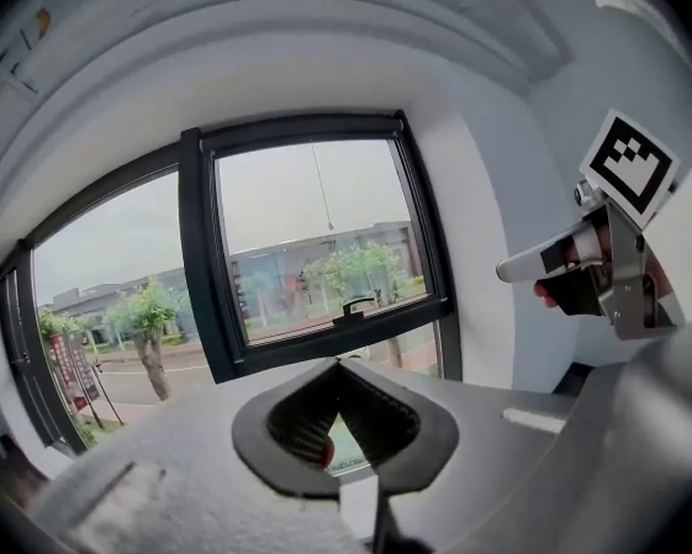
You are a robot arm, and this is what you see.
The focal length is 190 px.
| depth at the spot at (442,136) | 546 millimeters. |
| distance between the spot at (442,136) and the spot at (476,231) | 374 millimeters. |
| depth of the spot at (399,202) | 747 millimeters. |
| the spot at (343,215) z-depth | 689 millimeters. |
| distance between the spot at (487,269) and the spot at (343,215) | 551 millimeters. |
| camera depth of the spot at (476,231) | 558 millimeters. |
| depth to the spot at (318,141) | 631 millimeters. |
